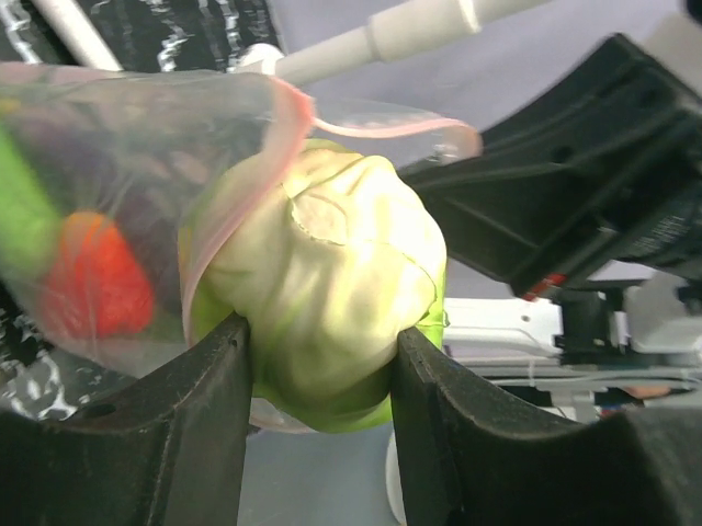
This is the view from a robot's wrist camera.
- cabbage in view: YES
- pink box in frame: NO
